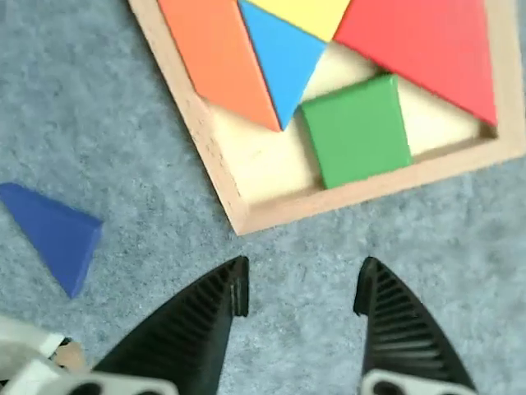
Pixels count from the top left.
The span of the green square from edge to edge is 34 millimeters.
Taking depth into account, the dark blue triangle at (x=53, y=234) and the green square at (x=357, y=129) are 141 millimeters apart.
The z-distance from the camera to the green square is 141 millimeters.
